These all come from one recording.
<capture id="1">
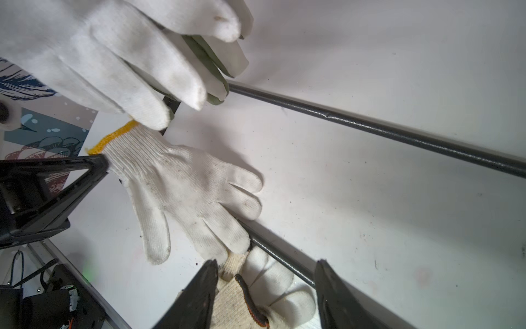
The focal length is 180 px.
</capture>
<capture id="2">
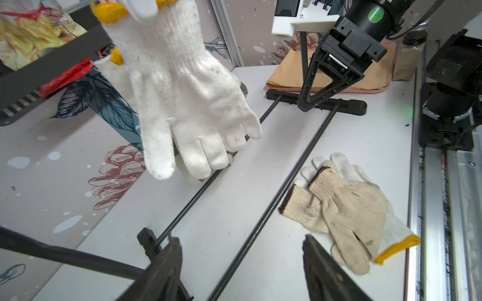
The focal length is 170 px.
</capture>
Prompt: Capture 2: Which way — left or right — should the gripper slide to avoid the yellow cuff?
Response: left

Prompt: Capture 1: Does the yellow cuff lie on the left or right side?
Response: left

